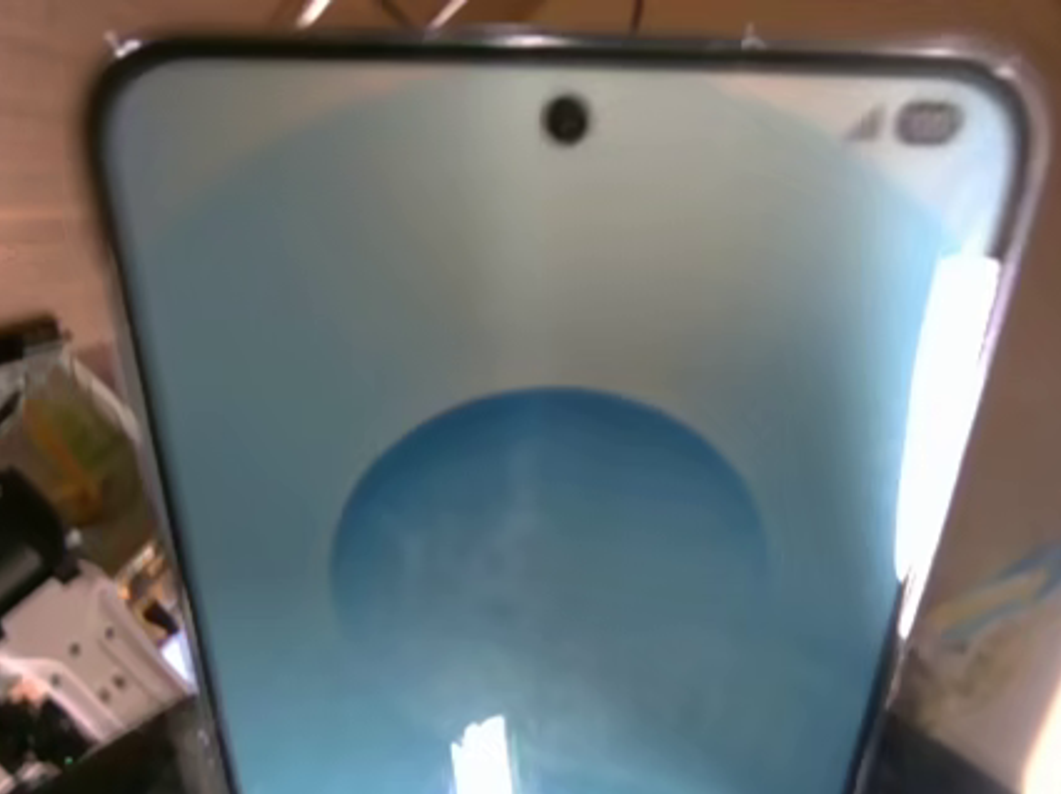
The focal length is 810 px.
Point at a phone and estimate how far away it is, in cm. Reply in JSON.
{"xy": [560, 313], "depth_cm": 7.3}
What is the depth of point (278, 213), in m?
0.069
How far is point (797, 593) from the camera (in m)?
0.082
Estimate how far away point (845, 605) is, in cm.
8.2
